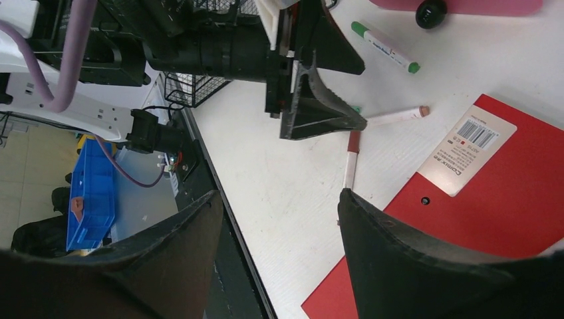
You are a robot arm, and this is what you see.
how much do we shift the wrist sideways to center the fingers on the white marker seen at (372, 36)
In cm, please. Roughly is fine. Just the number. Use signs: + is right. 12
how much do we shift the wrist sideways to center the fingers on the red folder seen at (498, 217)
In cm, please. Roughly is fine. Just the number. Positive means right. 19
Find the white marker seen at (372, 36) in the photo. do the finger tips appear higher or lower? lower
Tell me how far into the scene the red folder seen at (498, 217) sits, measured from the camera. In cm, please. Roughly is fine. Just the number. 24
